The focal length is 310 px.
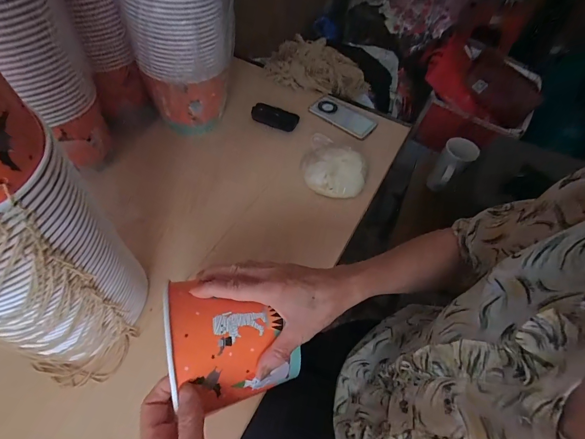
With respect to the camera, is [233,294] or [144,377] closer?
[233,294]

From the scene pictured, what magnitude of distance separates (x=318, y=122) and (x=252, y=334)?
0.552 metres

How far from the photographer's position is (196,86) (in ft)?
1.839

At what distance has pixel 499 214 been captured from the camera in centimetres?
38.9

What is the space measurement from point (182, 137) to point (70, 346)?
1.462 ft

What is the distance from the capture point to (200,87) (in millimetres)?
564

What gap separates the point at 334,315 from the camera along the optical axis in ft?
1.097

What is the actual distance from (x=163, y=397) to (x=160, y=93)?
1.718ft

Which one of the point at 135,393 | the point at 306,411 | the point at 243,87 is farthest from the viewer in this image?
the point at 243,87

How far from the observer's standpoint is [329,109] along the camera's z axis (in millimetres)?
766

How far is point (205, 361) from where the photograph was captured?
0.988 feet

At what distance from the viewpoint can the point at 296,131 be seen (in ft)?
2.377

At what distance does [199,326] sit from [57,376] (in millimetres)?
247

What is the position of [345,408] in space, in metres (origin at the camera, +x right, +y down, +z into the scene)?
(0.072, 0.259, 0.419)

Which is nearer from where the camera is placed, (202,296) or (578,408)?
(578,408)

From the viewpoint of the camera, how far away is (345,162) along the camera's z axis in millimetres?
605

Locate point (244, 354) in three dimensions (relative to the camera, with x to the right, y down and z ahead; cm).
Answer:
(-5.0, 14.1, 31.9)

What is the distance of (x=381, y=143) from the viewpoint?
740mm

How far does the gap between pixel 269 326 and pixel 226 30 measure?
1.635 ft

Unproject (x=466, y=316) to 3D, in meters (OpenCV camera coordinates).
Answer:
(0.166, 0.093, 0.291)

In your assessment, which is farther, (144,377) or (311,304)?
(144,377)

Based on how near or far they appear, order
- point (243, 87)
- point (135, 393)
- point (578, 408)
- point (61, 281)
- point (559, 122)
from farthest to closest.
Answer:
point (559, 122) > point (243, 87) > point (135, 393) > point (61, 281) > point (578, 408)

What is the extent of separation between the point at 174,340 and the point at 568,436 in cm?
30.4
